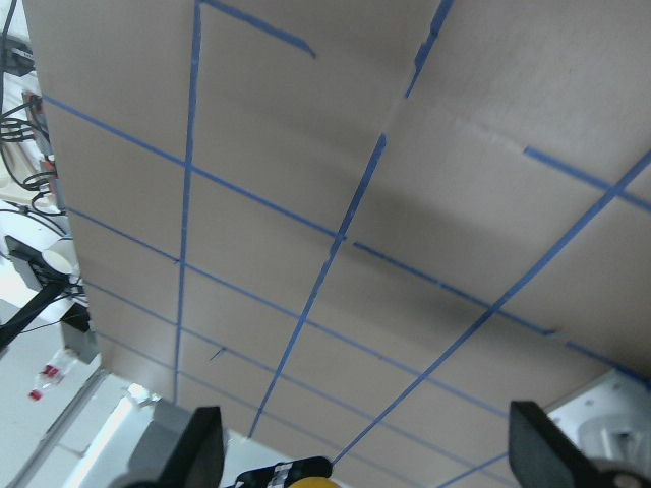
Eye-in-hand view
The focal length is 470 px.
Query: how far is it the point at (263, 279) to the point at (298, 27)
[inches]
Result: roughly 17.2 in
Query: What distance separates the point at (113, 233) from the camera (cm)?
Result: roughly 86.6 cm
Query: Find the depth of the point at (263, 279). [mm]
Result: roughly 802 mm
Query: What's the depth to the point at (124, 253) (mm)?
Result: roughly 898 mm
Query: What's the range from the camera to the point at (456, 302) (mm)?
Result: roughly 679 mm
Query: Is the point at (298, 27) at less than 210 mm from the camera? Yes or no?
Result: no
